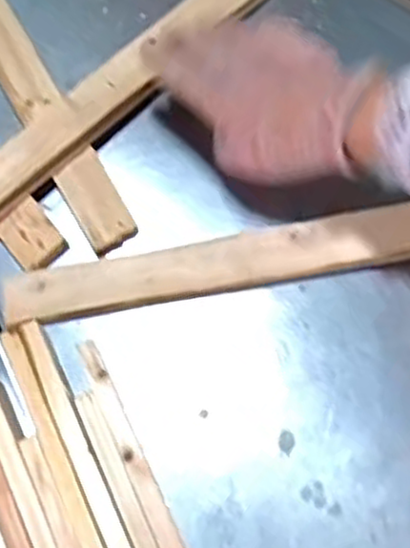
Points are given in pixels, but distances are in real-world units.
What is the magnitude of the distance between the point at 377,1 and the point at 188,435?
39.5 centimetres

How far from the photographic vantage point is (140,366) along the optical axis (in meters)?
0.557

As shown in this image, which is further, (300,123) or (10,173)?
(10,173)

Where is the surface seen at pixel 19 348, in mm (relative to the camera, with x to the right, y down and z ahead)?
(-131, 53, 525)

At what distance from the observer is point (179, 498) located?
1.733ft

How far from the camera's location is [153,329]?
1.859ft

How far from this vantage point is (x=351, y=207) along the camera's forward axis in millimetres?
572

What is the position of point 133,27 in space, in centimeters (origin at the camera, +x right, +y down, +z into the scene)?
(-6.2, -21.3, 65.0)

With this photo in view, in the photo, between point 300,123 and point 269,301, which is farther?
point 269,301

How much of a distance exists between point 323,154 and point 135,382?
212 millimetres

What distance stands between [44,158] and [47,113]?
0.044m

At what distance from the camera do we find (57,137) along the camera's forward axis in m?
0.581

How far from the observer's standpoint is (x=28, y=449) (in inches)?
20.02

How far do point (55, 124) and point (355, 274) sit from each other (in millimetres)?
258

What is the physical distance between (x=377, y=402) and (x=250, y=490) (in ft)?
0.364

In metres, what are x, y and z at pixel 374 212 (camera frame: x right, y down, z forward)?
(0.125, -0.045, 0.563)

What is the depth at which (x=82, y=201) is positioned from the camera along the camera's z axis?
57.9 cm

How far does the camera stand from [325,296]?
567 mm

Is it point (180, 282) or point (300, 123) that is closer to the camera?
point (300, 123)

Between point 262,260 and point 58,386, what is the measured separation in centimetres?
17.4

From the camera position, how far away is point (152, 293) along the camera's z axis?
0.560 meters
